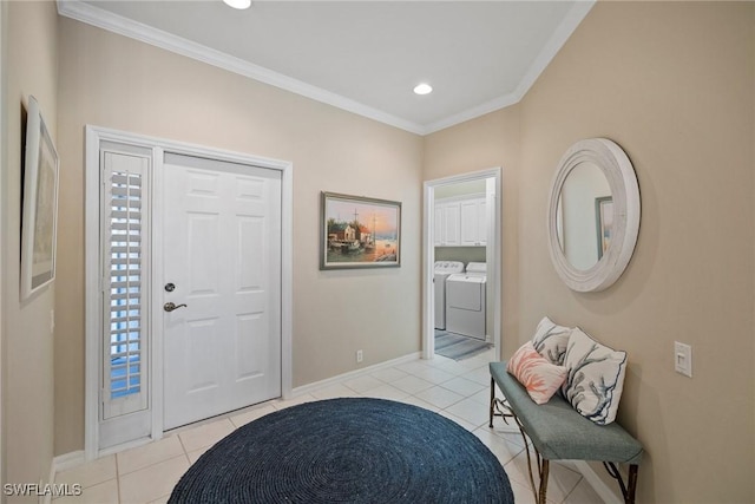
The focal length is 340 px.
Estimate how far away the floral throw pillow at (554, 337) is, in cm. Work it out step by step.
Edges: (566, 326), (552, 363)
Real size ≈ 25.0 cm
Apparent size = √((566 − 552)² + (363 − 326)²) = 40 px
Distance from the camera = focal length × real size / apparent size = 340 × 25.0 / 40 = 212.5 cm
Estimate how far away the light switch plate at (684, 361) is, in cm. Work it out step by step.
Edges: (682, 343), (683, 375)
Real size ≈ 13.1 cm
Apparent size = √((683 − 682)² + (375 − 343)²) = 32 px
Distance from the camera = focal length × real size / apparent size = 340 × 13.1 / 32 = 139.2 cm
